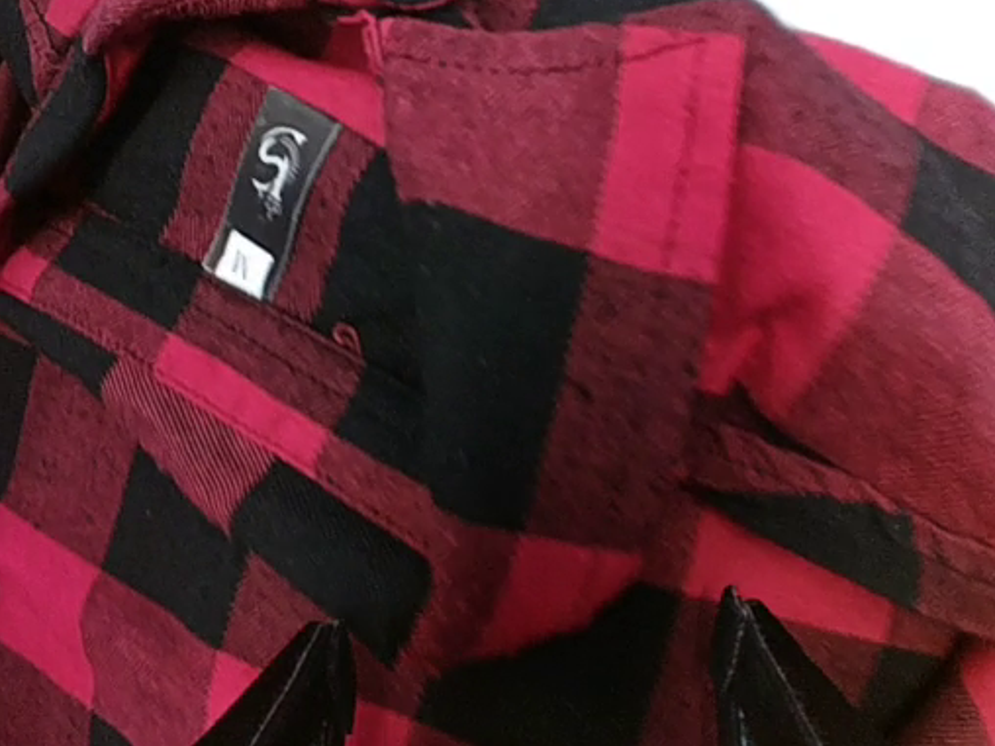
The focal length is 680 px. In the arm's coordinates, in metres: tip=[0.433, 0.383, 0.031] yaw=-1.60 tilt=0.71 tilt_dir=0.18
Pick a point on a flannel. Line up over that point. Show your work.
Flannel: pixel (663, 300)
Going straight down, the gripper lands at: (516, 655)
Offset right in the image ≈ 0.024 m
Offset up in the image ≈ 0.051 m
Image right, in the arm's axes = (cos(yaw), sin(yaw)) = (cos(-1.60), sin(-1.60)) = (-0.029, -1.000)
Image up, in the arm's axes = (-sin(yaw), cos(yaw)) = (1.000, -0.029)
Move = offset right × image right + offset up × image up = 0.024 × (-0.029, -1.000) + 0.051 × (1.000, -0.029) = (0.050, -0.025) m
Target = tip + move = (0.433, 0.383) + (0.050, -0.025) = (0.483, 0.358) m
Length of the move = √(0.050² + (-0.025)²) = 0.056 m
Lined up before the move (within 0.02 m)? 0.056 ≥ 0.02, so no
